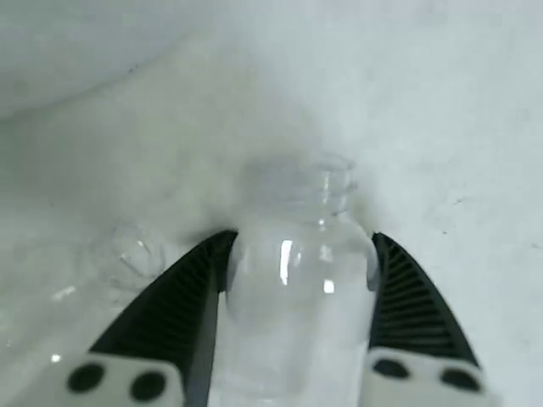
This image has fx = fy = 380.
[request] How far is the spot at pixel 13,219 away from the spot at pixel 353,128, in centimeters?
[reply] 11.3 cm
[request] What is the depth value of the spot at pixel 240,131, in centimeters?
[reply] 11.9 cm
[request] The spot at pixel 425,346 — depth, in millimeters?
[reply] 88 mm
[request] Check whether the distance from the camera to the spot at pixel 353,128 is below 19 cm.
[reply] yes
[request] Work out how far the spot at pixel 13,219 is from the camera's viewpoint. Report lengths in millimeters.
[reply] 123 mm
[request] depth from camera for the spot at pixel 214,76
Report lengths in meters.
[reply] 0.114 m
